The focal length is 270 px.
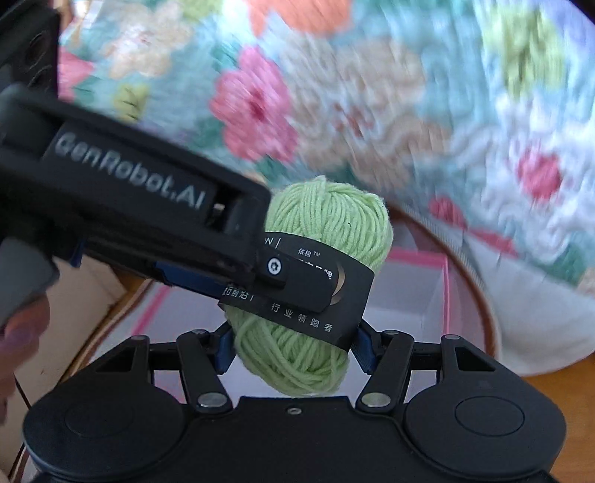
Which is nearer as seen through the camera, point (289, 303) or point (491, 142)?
point (289, 303)

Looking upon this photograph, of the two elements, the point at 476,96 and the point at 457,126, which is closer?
the point at 476,96

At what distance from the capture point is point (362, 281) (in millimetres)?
114

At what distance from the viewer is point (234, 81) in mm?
255

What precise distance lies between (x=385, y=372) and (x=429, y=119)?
0.559 feet

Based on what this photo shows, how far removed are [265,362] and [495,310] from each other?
0.233 meters

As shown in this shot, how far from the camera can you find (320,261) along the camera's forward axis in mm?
110

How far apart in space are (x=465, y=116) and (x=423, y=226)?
4.81 inches

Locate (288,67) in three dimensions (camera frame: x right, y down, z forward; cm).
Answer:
(-0.4, -15.1, 18.4)

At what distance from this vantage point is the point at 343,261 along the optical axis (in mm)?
112

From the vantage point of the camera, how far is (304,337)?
0.350 feet

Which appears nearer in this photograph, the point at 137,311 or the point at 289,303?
the point at 289,303

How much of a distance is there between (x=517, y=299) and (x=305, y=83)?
26.4 cm

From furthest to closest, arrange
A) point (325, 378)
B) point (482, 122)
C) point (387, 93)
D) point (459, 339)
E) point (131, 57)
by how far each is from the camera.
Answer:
point (131, 57), point (387, 93), point (482, 122), point (325, 378), point (459, 339)

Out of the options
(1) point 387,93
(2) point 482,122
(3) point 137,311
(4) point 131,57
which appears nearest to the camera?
(2) point 482,122

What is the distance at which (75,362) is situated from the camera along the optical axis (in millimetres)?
331

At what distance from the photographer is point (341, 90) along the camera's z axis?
0.178 metres

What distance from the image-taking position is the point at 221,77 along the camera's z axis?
271mm

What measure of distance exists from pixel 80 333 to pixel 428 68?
1.901 ft

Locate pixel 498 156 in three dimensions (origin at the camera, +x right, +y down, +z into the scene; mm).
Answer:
(140, -68, 141)

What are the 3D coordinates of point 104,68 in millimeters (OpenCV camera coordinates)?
(-279, -276, 262)

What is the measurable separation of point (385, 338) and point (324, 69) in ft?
0.607

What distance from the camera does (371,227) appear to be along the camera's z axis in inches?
5.02
